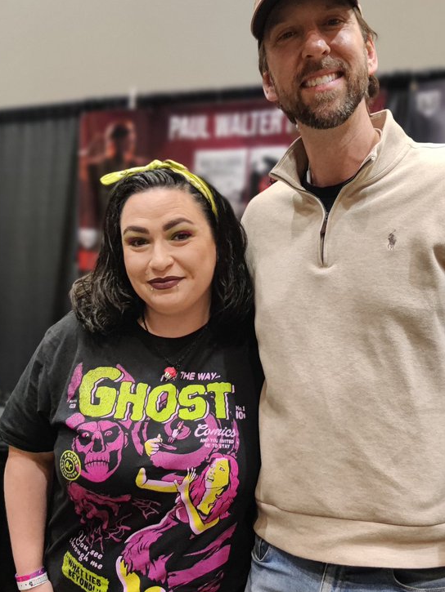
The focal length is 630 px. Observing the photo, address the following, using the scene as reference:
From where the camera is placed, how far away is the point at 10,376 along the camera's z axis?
12.5ft

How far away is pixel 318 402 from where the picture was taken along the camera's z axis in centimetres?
93

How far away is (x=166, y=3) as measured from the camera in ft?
12.0

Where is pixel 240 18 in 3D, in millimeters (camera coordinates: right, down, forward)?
(105, -1480, 3495)

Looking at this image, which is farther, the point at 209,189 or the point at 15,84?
the point at 15,84

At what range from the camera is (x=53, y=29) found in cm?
392

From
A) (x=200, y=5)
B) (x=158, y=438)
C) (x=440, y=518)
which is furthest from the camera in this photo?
(x=200, y=5)

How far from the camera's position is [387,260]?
0.91 meters

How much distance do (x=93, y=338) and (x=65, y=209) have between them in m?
2.77

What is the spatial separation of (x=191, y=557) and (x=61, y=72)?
3.50 metres

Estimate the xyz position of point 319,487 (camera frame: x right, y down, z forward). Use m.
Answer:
(0.14, 0.29, 0.91)

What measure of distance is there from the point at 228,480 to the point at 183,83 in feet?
9.78

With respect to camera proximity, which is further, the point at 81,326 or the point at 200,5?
the point at 200,5

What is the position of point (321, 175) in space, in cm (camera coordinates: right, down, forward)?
(16, -20, 105)

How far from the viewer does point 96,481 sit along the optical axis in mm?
1015

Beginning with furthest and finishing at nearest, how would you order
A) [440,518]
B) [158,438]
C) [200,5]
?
[200,5] > [158,438] > [440,518]

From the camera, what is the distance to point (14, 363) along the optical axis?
381cm

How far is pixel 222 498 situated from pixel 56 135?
3.19 m

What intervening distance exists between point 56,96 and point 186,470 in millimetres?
3379

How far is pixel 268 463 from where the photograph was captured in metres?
0.99

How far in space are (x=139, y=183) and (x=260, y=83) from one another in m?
2.41

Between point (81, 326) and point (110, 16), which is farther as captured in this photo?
point (110, 16)

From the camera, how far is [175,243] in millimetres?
1077
